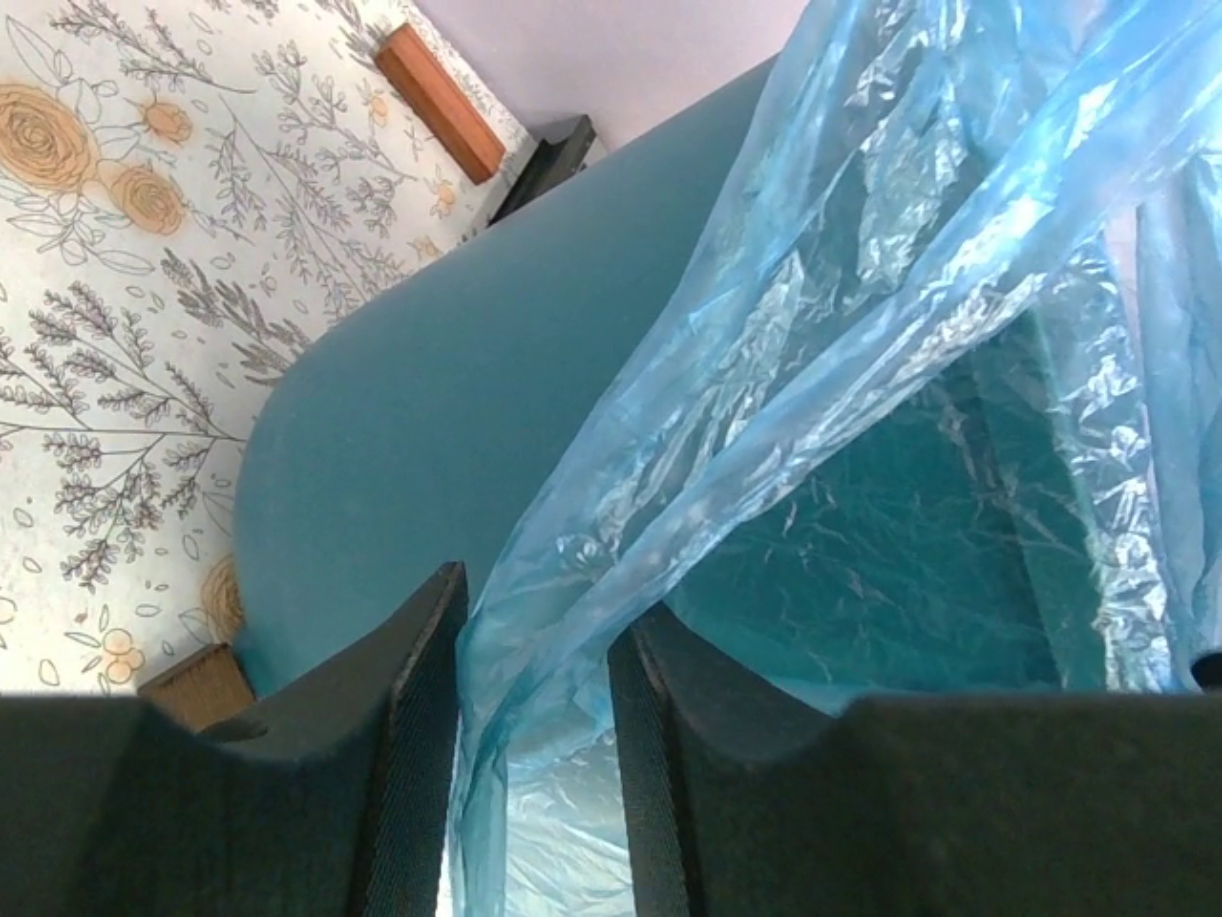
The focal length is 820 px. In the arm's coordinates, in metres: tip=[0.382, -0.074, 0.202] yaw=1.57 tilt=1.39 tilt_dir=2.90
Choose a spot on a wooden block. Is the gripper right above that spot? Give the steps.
Wooden block: at (413, 71)
Where the gripper would land: (70, 670)
Offset right in the image ≈ 0.097 m
Offset up in the image ≈ 0.330 m
Image right, in the arm's axes = (cos(yaw), sin(yaw)) = (cos(1.57), sin(1.57)) = (0.001, 1.000)
Image up, in the arm's axes = (-sin(yaw), cos(yaw)) = (-1.000, 0.001)
Move = offset right × image right + offset up × image up = 0.097 × (0.001, 1.000) + 0.330 × (-1.000, 0.001) = (-0.330, 0.097) m
Goal = tip + move = (0.382, -0.074) + (-0.330, 0.097) = (0.052, 0.023) m
Length of the move = √((-0.330)² + 0.097²) = 0.344 m
Lined up (within 0.02 m)? 0.344 ≥ 0.02, so no
